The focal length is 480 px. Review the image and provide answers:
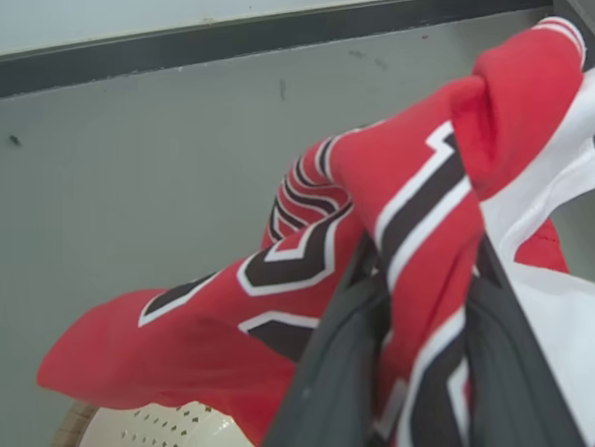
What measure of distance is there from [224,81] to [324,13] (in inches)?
5.33

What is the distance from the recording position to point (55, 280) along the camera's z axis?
1.524 ft

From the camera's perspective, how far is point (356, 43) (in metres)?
0.57

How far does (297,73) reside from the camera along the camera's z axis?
1.824ft

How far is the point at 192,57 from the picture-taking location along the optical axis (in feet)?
1.81

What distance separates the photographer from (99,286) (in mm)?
461

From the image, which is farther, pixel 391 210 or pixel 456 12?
pixel 456 12

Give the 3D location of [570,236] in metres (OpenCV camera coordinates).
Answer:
(0.287, 0.016, 0.458)

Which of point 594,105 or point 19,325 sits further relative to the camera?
point 19,325

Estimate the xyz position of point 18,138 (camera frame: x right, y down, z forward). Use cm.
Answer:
(-26.4, -8.4, 52.5)

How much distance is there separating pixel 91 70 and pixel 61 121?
61mm

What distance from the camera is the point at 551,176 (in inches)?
4.73

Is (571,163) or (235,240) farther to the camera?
(235,240)

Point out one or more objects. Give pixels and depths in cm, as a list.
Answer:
- jersey [422, 197]: 8.6 cm

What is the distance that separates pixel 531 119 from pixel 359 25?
509 mm

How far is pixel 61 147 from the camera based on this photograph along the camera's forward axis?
20.52 inches

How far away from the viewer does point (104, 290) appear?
459mm

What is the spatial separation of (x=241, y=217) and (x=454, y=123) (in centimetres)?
39.3
